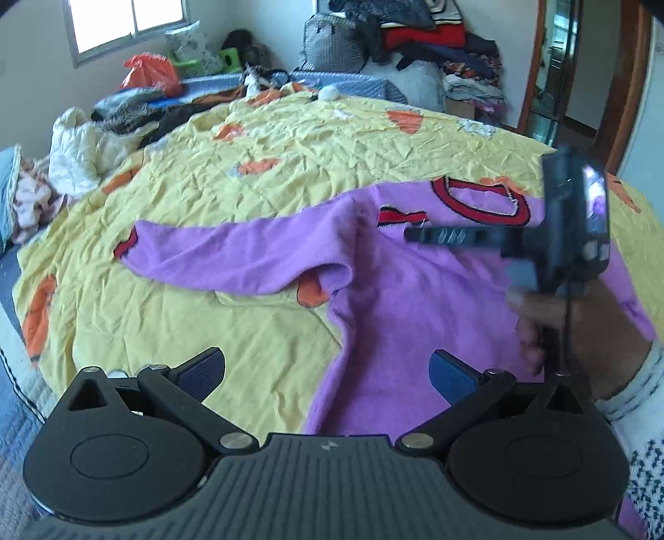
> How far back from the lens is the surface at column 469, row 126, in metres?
Around 0.65 m.
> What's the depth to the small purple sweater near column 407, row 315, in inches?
Around 12 in.
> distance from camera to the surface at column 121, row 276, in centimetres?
Around 36 cm.
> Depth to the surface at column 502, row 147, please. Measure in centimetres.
Around 58 cm.
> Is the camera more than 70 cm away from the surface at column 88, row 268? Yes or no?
No.
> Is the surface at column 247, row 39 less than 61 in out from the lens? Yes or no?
No.
